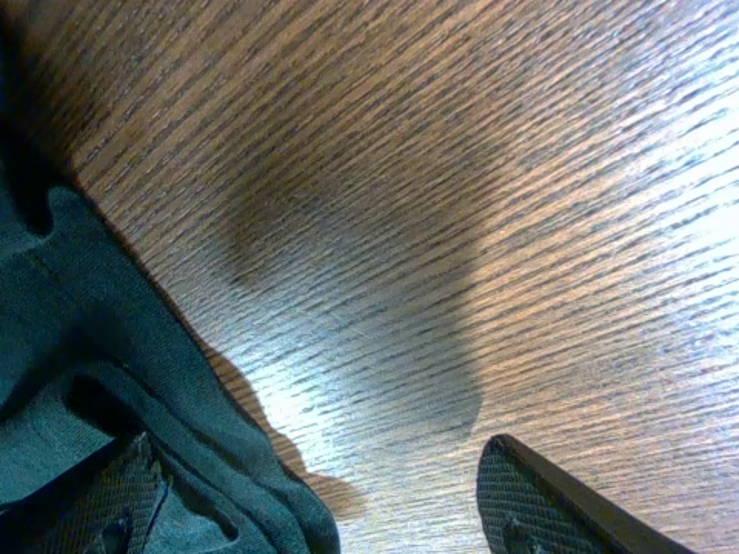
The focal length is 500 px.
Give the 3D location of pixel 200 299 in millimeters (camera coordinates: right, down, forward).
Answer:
(-35, 5, 101)

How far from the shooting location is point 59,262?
9.9 centimetres

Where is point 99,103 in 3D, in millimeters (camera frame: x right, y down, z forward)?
(-47, -30, 82)

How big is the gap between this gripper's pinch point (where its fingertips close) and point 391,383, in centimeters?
2.2

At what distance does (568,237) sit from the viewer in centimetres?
8.1

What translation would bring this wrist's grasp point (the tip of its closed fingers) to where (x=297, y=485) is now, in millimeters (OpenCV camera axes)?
(-8, 19, 32)

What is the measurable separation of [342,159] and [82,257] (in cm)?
6.0

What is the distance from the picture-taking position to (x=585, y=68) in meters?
0.068

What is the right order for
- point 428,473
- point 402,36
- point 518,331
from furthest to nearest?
point 428,473
point 518,331
point 402,36

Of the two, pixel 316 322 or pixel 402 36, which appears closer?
pixel 402 36

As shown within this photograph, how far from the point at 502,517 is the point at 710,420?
0.136 feet

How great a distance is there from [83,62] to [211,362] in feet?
0.214

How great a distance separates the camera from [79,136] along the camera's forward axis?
0.086 meters

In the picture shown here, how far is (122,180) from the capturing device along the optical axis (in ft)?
0.292

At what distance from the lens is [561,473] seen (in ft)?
0.257

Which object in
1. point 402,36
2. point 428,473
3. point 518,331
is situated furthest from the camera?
point 428,473

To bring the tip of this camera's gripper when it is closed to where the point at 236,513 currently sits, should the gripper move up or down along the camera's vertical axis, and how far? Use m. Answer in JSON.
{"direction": "down", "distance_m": 0.029}

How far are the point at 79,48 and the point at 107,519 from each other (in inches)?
2.96

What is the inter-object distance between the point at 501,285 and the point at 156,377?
0.079 m

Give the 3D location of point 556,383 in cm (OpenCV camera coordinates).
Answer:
(3.4, 2.0, 9.7)

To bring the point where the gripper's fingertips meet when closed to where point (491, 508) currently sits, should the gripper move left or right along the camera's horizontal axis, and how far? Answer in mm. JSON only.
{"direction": "right", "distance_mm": 32}

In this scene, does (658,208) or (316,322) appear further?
(316,322)

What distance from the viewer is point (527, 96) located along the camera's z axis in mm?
71

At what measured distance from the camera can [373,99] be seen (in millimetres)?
74

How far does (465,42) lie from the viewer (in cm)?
6.9

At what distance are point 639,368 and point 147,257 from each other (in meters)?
0.094
